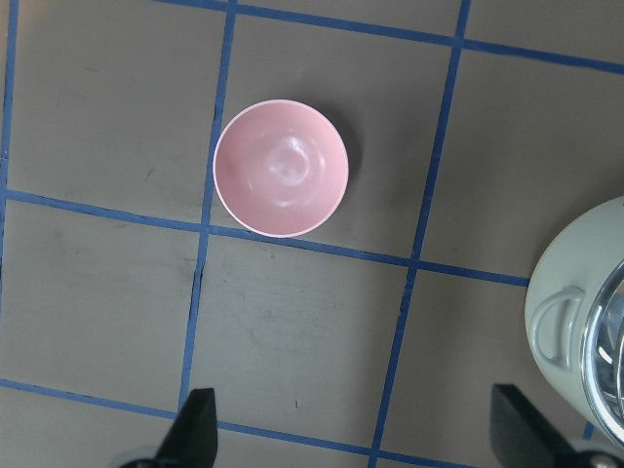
The lid lies to the gripper's right.
Aligning the fingers with the lid, as seen in the wrist camera, takes a vertical move of 0.104 m down.
